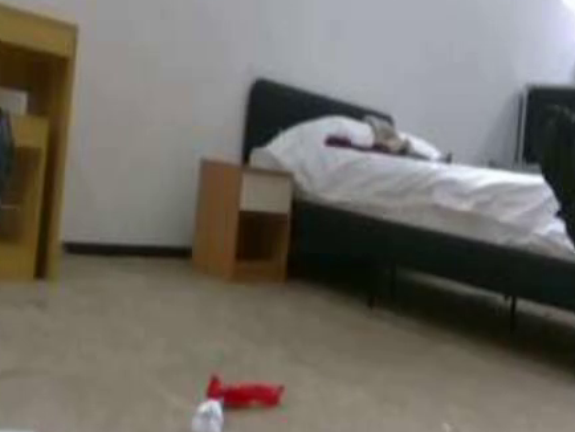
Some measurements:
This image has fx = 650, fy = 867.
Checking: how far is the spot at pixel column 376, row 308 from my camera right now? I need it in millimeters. Roughly 3068 mm from the viewpoint.
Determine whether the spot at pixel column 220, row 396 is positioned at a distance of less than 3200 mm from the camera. yes
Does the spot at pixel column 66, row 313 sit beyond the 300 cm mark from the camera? no
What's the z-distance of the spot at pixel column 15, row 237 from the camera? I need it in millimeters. I'd say 2429 mm.
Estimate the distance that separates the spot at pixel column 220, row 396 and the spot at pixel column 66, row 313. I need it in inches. That's roughly 30.0 in.
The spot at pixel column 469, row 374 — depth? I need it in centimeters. About 226.5 cm from the camera.
